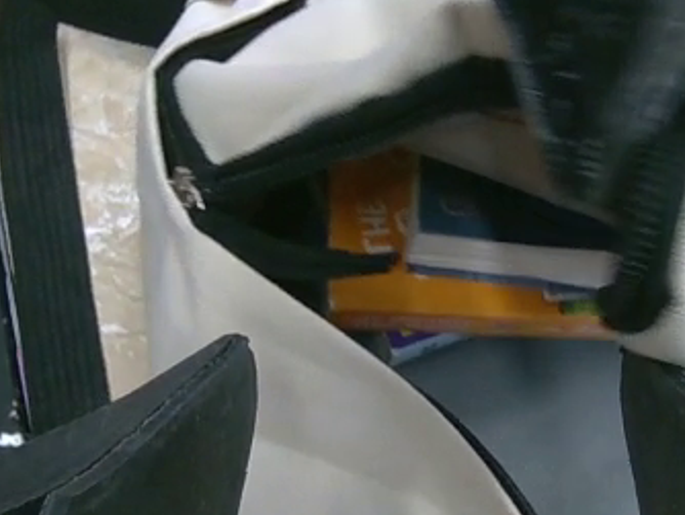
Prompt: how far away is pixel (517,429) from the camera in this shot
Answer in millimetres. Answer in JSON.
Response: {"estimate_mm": 273}

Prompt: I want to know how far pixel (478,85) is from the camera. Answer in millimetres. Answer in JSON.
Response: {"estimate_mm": 141}

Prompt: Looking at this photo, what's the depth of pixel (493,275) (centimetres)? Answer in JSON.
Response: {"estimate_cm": 22.7}

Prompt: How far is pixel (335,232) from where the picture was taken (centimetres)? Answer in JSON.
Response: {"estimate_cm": 21.8}

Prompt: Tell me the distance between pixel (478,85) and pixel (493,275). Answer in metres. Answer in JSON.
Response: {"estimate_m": 0.095}

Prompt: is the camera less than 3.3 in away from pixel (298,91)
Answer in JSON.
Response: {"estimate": false}

